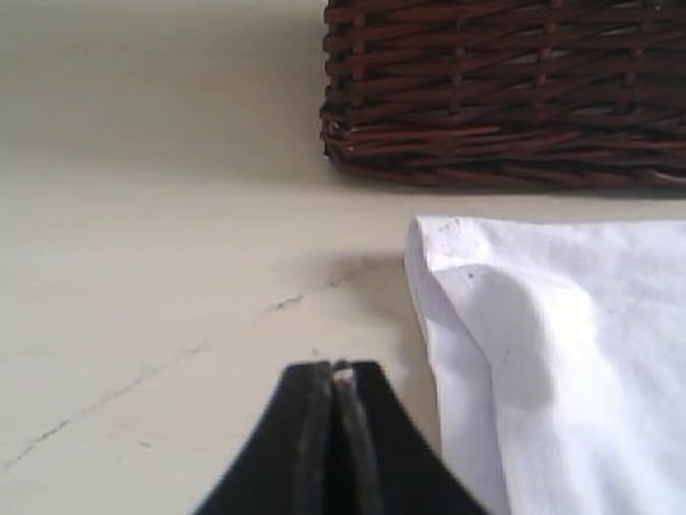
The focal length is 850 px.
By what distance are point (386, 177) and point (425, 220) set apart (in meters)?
0.04

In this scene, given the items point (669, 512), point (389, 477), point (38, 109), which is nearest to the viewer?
point (389, 477)

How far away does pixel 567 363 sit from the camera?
354 millimetres

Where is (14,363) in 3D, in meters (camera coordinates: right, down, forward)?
(-0.136, 0.044, 0.355)

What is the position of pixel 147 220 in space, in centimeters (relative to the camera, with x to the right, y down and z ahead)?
(-9.9, -1.9, 42.9)

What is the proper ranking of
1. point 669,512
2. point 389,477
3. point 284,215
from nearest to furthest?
point 389,477, point 669,512, point 284,215

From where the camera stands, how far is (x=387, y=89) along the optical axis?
16.43 inches

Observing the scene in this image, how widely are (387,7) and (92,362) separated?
20.5cm

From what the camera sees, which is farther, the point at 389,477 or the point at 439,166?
the point at 439,166

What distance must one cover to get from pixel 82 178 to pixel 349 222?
0.15 meters

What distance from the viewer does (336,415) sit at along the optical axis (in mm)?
100

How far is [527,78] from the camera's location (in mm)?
413

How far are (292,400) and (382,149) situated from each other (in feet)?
1.11

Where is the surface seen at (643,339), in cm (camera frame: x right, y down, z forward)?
(12.6, 3.4, 36.6)

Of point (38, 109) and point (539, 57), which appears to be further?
point (38, 109)

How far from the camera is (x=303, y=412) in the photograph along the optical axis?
100mm

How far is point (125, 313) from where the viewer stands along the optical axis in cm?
37.8

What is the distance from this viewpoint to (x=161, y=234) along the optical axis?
16.57 inches

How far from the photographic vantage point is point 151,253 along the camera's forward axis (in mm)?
410

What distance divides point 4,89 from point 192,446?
12.57 inches

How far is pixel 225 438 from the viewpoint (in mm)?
327

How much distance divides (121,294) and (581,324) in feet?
0.67
